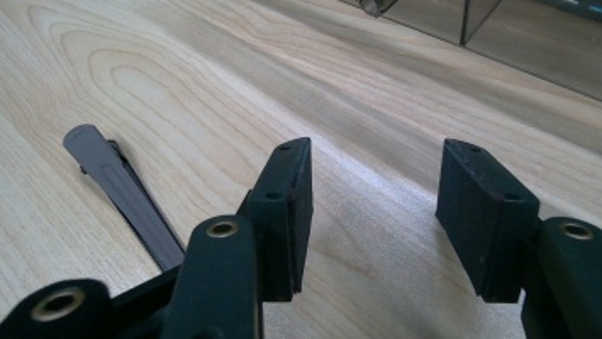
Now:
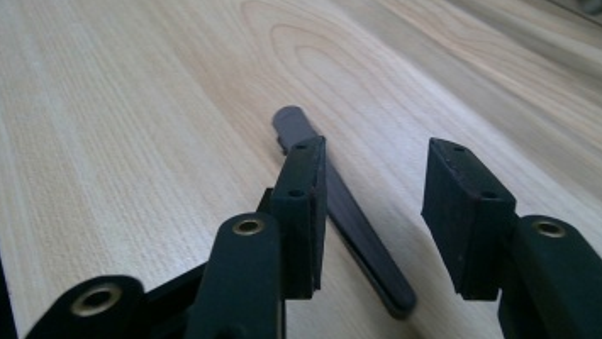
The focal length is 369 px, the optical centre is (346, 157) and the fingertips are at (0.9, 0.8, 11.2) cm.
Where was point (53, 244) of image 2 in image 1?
out of view
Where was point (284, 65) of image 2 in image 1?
[99, 88]
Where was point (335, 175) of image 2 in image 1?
[138, 183]
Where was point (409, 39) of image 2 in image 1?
[218, 43]
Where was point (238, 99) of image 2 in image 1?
[50, 129]
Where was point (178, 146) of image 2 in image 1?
out of view
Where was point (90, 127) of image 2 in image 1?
out of view
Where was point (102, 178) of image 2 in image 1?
out of view
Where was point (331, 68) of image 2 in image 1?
[144, 83]
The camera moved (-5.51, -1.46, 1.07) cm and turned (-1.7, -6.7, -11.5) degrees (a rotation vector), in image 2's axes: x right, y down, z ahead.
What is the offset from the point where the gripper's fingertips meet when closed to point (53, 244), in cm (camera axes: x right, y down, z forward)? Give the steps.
Same point in image 1: out of view, so can't triangulate
Estimated depth ≈ 12.7 cm
Right of the camera ≈ -10.2 cm
Down from the camera ≈ 3.1 cm
Offset = (right, down, depth) − fingertips = (-10.2, 3.1, 12.7) − (0.9, 0.8, 11.2) = (-11.1, 2.3, 1.5) cm
Would the fingertips close on that exact spot? no
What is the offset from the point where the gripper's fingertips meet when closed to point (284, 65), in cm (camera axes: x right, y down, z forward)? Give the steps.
Same point in image 1: (99, 88)
Lens distortion: small
Corrected for the turn = (99, 88) rotated by (1.7, 6.7, 11.5) degrees = (174, 40)
Parallax in x = 174 − 284 = -110 px
Pixels from centre = 174 − 346 = -172 px
Depth = (focal length × move right − pixels from centre × move ahead) / parallax = (369 × (-5.51) − (-172) × 1.07) / (-110) = (-2033.19 − (-184.04)) / (-110) = -1849.15 / (-110) = 16.8 cm
Right of the camera = (x − centre x) × depth / focal length = (284 − 346) × 16.8 / 369 = -2.8 cm
Down from the camera = (y − centre y) × depth / focal length = (65 − 157) × 16.8 / 369 = -4.2 cm
Offset = (right, down, depth) − fingertips = (-2.8, -4.2, 16.8) − (0.9, 0.8, 11.2) = (-3.7, -5.0, 5.6) cm
Would the fingertips close on that exact spot? no
